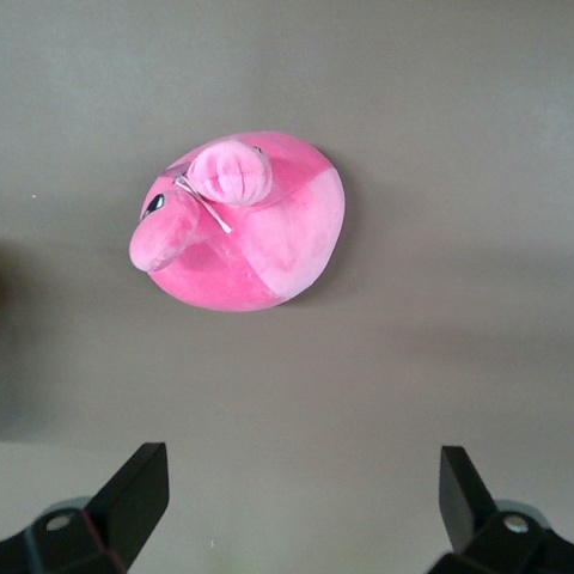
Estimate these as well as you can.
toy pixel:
column 248, row 229
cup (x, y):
not found
